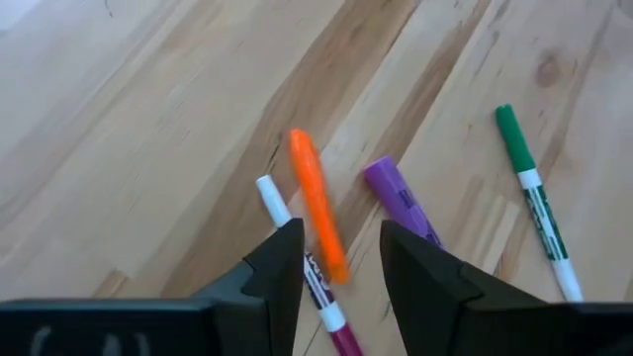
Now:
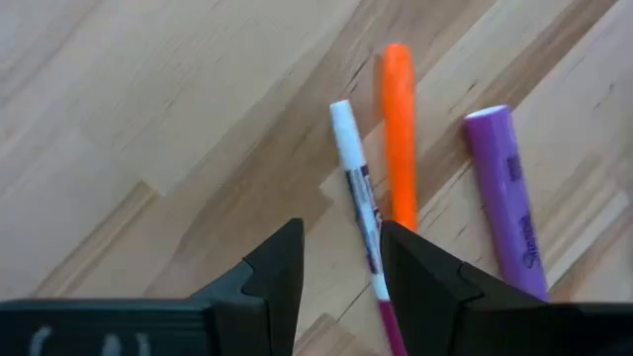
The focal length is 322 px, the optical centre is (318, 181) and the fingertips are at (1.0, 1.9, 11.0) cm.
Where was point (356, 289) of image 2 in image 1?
[310, 327]
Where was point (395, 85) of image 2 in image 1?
[301, 158]
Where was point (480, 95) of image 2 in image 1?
[372, 153]
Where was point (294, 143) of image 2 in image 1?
[234, 216]
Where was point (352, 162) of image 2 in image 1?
[281, 219]
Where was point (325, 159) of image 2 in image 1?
[260, 222]
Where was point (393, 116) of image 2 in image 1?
[305, 178]
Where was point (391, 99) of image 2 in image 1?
[301, 168]
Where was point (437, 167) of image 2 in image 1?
[353, 213]
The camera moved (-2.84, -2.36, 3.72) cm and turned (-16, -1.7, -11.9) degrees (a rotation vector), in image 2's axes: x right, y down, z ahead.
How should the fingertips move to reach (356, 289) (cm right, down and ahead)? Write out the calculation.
In image 1: (310, 327)
Lens distortion: small
With the camera's turn undone = (310, 327) rotated by (16, 1.7, 11.9) degrees = (301, 226)
Shift in y = 226 − 289 = -63 px
Pixels from centre = 226 − 181 = 45 px
Depth = (focal length × move down − pixels from centre × move ahead) ÷ shift = (322 × (-2.36) − 45 × 3.72) ÷ (-63) = (-759.92 − 167.4) ÷ (-63) = -927.32 ÷ (-63) = 14.7 cm
Right of the camera = (x − centre x) × depth ÷ focal length = (356 − 318) × 14.7 ÷ 322 = 1.7 cm
Down from the camera = (y − centre y) × depth ÷ focal length = (289 − 181) × 14.7 ÷ 322 = 4.9 cm
Offset = (right, down, depth) − fingertips = (1.7, 4.9, 14.7) − (1.0, 1.9, 11.0) = (0.7, 3.0, 3.7) cm
Between the fingers? no
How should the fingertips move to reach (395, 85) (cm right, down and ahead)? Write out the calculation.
In image 1: (301, 158)
Lens distortion: small
With the camera's turn undone = (301, 158) rotated by (16, 1.7, 11.9) degrees = (325, 62)
Shift in x = 325 − 395 = -70 px
Pixels from centre = 325 − 318 = 7 px
Depth = (focal length × move right − pixels from centre × move ahead) ÷ shift = (322 × (-2.84) − 7 × 3.72) ÷ (-70) = (-914.48 − 26.04) ÷ (-70) = -940.52 ÷ (-70) = 13.4 cm
Right of the camera = (x − centre x) × depth ÷ focal length = (395 − 318) × 13.4 ÷ 322 = 3.2 cm
Down from the camera = (y − centre y) × depth ÷ focal length = (85 − 181) × 13.4 ÷ 322 = -4.0 cm
Offset = (right, down, depth) − fingertips = (3.2, -4.0, 13.4) − (1.0, 1.9, 11.0) = (2.2, -5.9, 2.4) cm
Between the fingers? no
